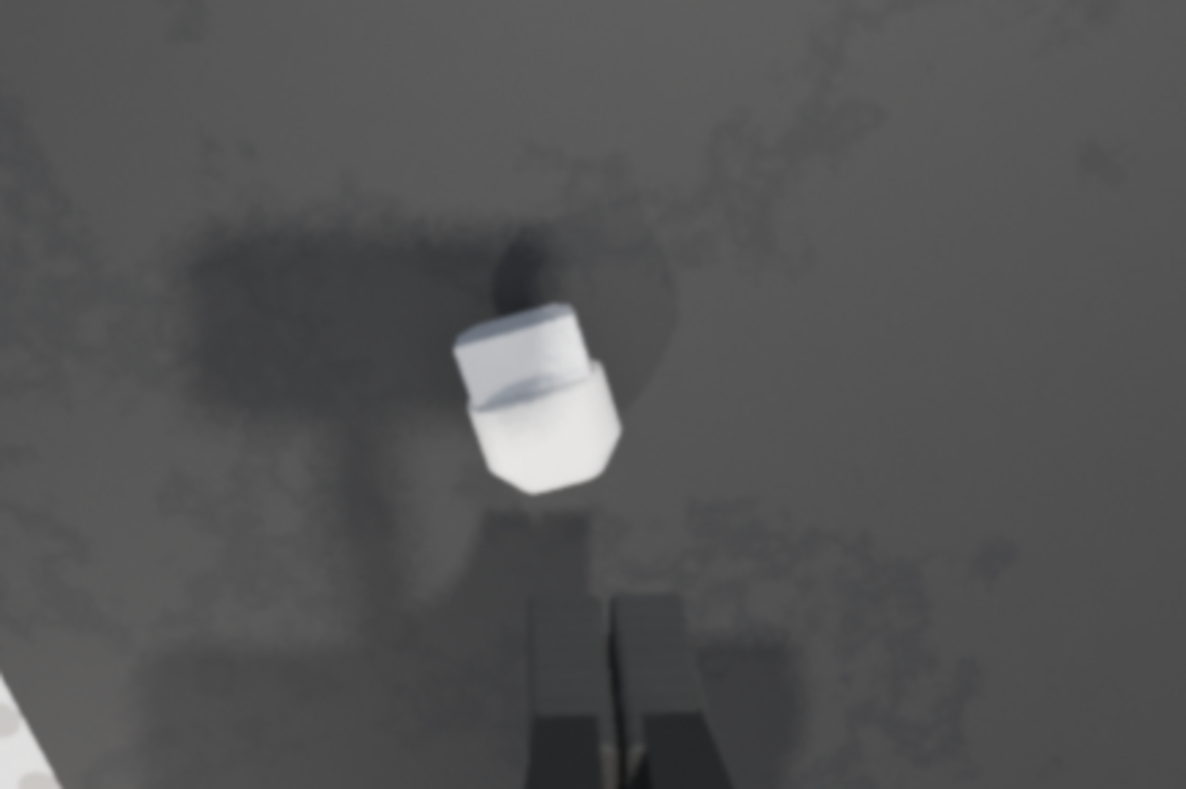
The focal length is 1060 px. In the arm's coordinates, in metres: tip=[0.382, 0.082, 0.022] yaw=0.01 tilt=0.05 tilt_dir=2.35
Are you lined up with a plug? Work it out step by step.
Plug: at (538, 398)
Going straight down, the gripper lands at: (593, 467)
Offset right in the image ≈ -0.010 m
Offset up in the image ≈ 0.014 m
Image right, in the arm's axes = (cos(yaw), sin(yaw)) = (cos(0.01), sin(0.01)) = (1.000, 0.010)
Image up, in the arm's axes = (-sin(yaw), cos(yaw)) = (-0.010, 1.000)
Move = offset right · image right + offset up · image up = -0.010 · (1.000, 0.010) + 0.014 · (-0.010, 1.000) = (-0.010, 0.014) m
Goal = tip + move = (0.382, 0.082) + (-0.010, 0.014) = (0.372, 0.096) m
Distance to move = √((-0.010)² + 0.014²) = 0.017 m
Lined up (within 0.02 m)? 0.017 < 0.02, so yes
